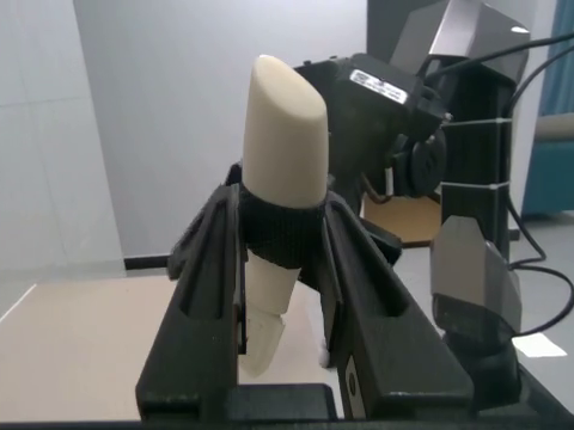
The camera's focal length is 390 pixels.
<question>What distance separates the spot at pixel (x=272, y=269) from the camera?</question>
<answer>About 120 mm.</answer>
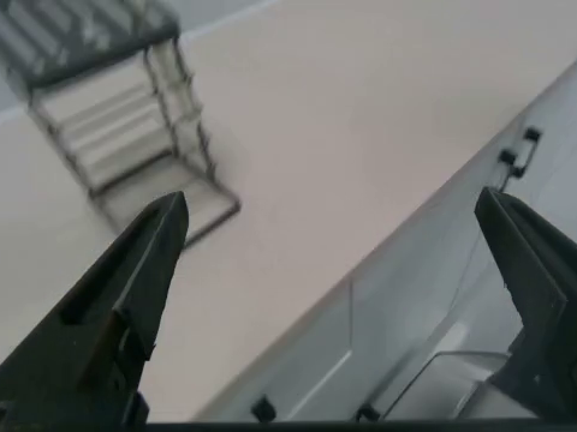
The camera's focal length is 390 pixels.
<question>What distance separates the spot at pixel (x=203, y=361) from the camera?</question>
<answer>About 281 mm.</answer>
